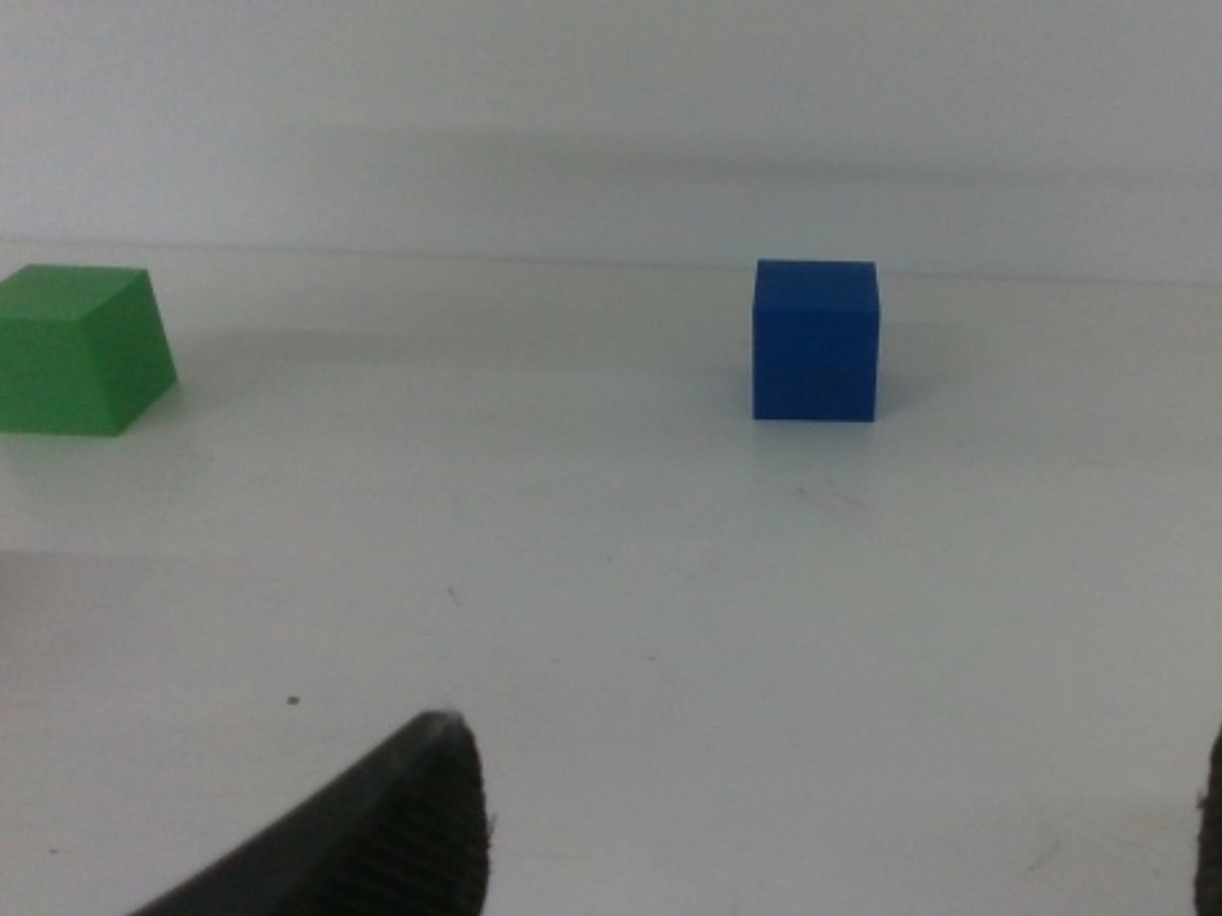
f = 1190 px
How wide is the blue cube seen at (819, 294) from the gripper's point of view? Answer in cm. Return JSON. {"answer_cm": 5}
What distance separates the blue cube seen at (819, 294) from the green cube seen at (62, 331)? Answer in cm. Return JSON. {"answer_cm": 29}
